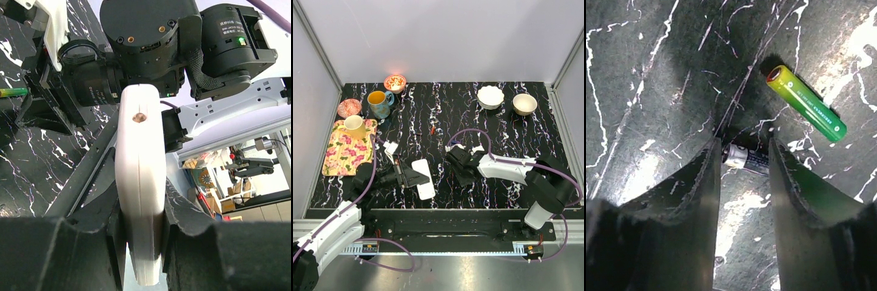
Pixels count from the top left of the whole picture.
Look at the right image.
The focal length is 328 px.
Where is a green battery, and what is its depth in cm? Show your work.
Position in the image: (806, 102)
Opposite edges: (799, 113), (815, 95)
Size in pixels = √((815 − 799)² + (113 − 95)²) = 24 px
Real size ≈ 1.0 cm
Distance = focal length × real size ÷ size in pixels = 328 × 1.0 ÷ 24 = 13.7 cm
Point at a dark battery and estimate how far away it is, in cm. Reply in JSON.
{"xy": [749, 158], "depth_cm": 15.6}
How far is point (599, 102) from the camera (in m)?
0.139
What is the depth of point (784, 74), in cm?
12.9
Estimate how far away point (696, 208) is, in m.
0.075
